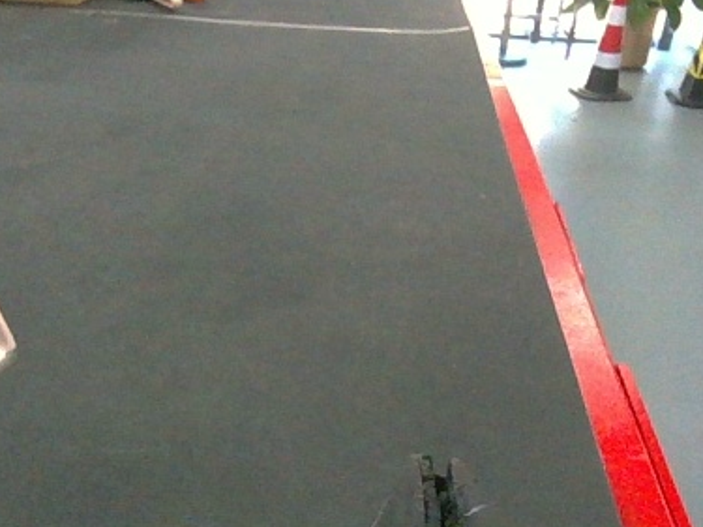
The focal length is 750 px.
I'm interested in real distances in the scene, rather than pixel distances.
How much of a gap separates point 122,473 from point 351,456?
0.407 feet

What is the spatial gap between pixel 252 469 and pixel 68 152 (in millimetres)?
554

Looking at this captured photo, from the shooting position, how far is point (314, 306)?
1.864ft

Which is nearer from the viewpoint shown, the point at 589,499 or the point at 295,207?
the point at 589,499

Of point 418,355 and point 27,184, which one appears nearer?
point 418,355

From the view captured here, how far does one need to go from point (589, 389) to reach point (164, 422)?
0.271m

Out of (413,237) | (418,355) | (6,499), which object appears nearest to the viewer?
(6,499)

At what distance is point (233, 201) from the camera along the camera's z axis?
2.436 feet

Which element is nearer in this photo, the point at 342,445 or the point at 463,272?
the point at 342,445

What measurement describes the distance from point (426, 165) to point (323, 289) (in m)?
0.299

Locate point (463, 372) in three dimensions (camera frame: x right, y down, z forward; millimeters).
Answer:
(75, 73, 494)

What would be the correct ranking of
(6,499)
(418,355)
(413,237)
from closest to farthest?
(6,499), (418,355), (413,237)

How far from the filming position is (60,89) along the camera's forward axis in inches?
40.00

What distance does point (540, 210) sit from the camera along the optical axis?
800 mm

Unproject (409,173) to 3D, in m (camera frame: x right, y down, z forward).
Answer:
(0.063, -0.094, 0.817)

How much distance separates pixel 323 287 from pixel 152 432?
0.207 m

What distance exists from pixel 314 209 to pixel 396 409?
0.319 m

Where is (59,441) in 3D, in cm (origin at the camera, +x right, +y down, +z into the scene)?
(-16.3, 10.0, 41.1)

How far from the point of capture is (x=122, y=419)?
17.08 inches

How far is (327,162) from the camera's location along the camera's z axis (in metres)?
0.839

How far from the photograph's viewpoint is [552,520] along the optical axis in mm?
372

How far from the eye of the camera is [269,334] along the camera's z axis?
1.737ft

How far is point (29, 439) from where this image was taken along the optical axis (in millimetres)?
411
